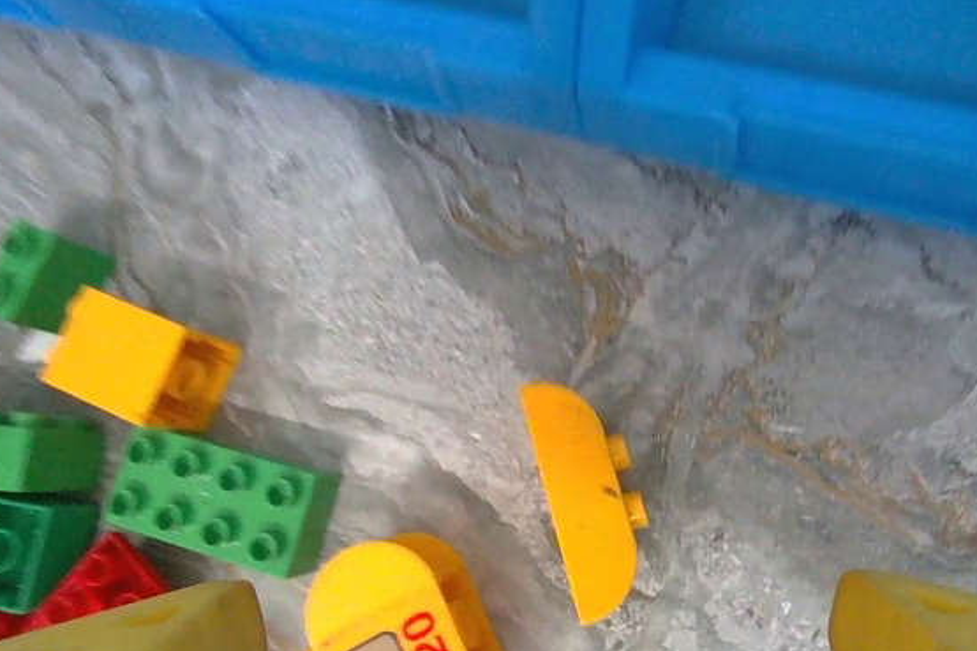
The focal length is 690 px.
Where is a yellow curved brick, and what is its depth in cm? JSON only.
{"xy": [577, 498], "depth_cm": 17.8}
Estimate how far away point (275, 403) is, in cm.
22.9
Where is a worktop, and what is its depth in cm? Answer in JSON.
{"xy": [891, 369], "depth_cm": 20.3}
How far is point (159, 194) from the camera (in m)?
0.250
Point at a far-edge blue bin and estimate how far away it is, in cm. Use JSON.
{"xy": [591, 85], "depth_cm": 17.2}
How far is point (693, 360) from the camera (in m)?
0.212
